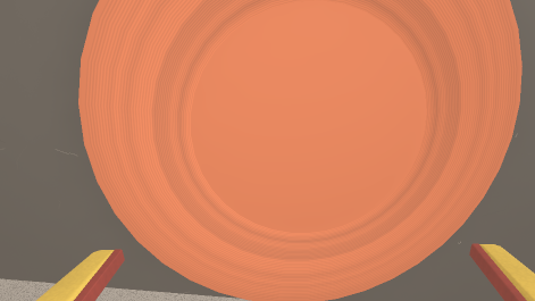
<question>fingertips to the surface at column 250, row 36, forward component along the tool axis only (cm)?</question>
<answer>12.9</answer>
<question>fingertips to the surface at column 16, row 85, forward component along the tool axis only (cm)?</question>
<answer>11.6</answer>
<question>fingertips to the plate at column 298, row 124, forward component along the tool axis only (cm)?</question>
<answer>13.5</answer>
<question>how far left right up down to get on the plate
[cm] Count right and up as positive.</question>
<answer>[0.1, 0.5]</answer>
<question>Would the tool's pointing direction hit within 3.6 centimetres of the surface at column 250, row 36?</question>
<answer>No.</answer>
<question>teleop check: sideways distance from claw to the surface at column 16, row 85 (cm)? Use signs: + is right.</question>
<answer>-15.6</answer>
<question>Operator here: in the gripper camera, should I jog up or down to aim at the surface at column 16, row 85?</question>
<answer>up</answer>
